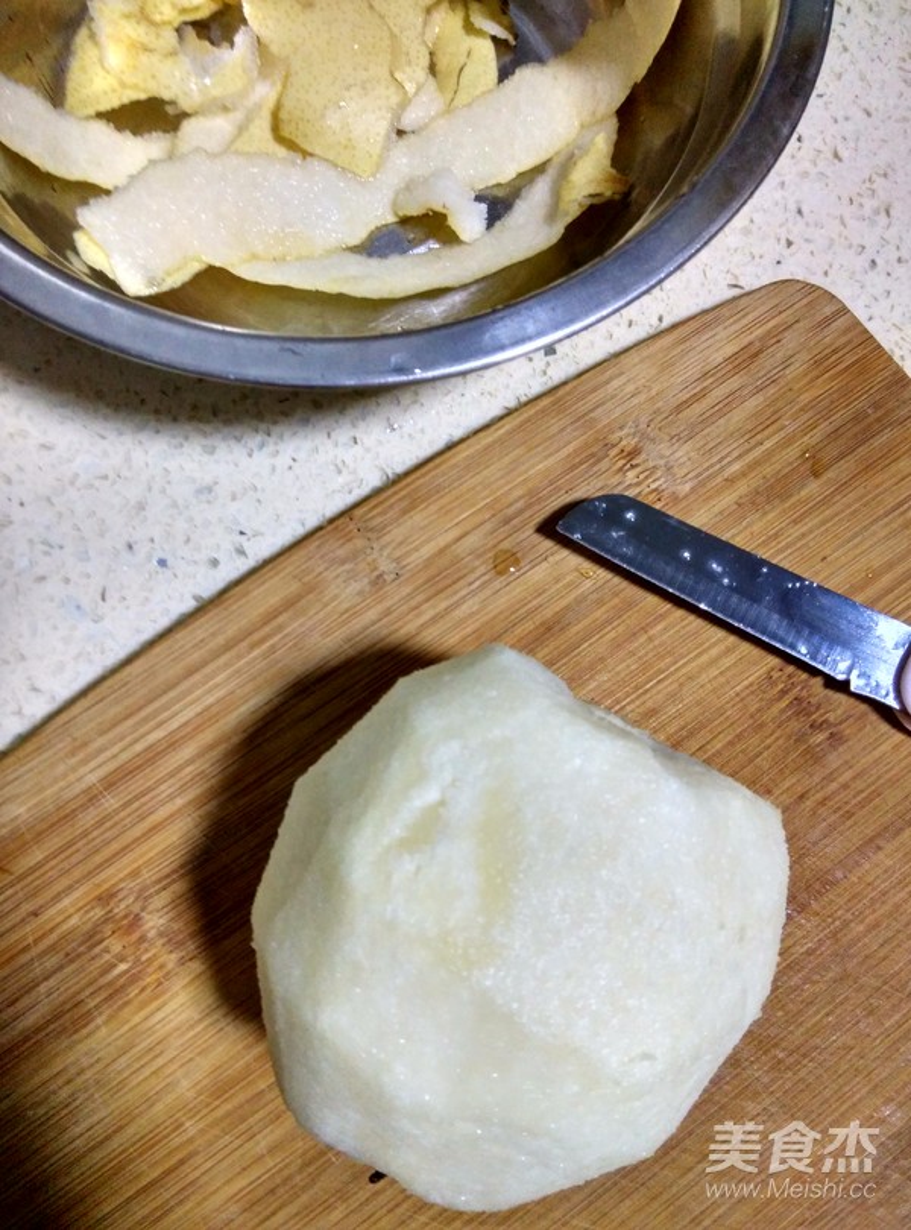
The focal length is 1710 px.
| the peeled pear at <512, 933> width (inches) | 3 |
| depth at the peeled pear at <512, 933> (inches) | 11 |
